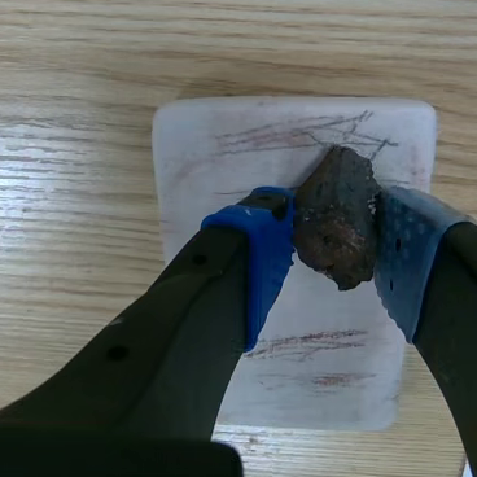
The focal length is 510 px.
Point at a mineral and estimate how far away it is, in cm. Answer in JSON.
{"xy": [336, 217], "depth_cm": 12.4}
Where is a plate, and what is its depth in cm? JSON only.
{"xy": [197, 156], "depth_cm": 11.2}
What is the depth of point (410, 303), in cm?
11.7
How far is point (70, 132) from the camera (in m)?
0.126
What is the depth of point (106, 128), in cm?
12.5
